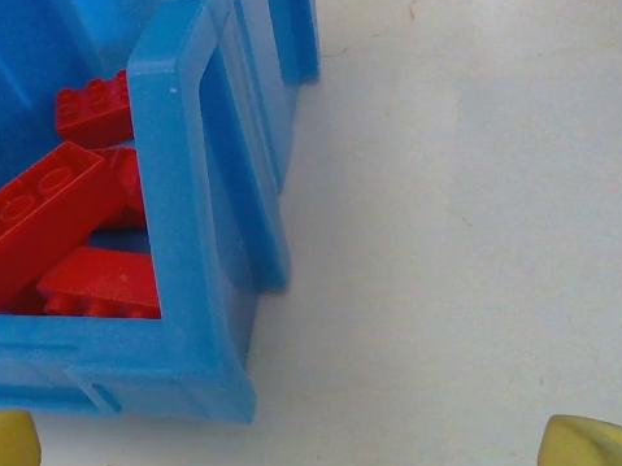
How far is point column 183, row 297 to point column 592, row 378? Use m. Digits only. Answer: 0.127
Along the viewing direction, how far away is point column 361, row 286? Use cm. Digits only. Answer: 19.1
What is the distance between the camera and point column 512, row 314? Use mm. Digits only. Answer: 175
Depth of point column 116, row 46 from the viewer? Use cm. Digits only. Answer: 28.7
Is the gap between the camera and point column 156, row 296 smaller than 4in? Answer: No.
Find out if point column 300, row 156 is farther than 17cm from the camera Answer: Yes.
